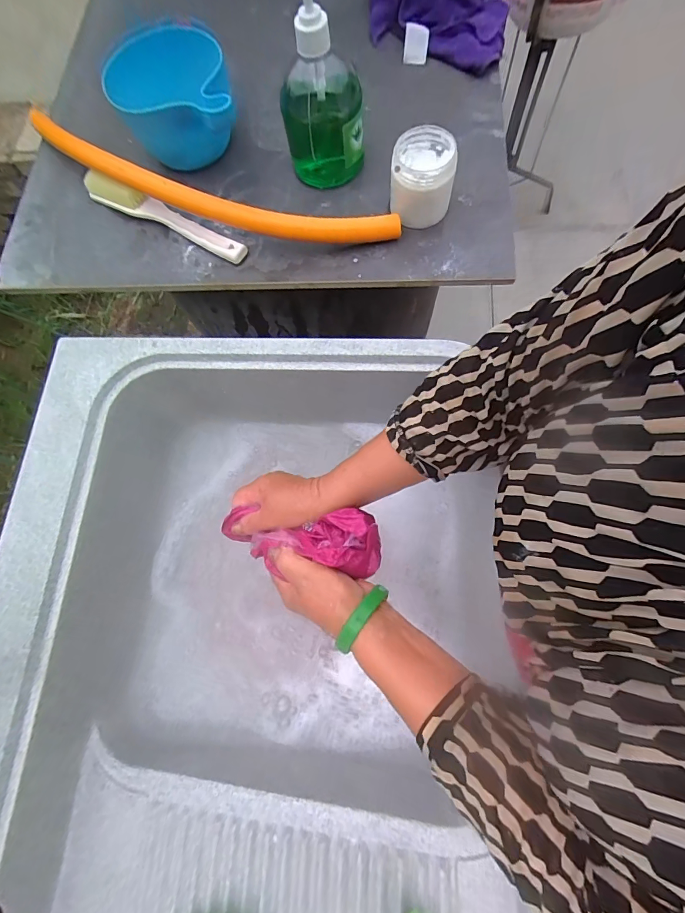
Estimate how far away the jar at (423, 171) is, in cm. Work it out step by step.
Opposite edges: (429, 125), (415, 230)
Physical span: about 11.2 cm
Span in pixels = sqrt((429 - 415)^2 + (230 - 125)^2) = 106 px
Focal length: about 400 px
Depth = focal length * physical span / span in pixels = 400 * 11.2 / 106 = 42.3 cm
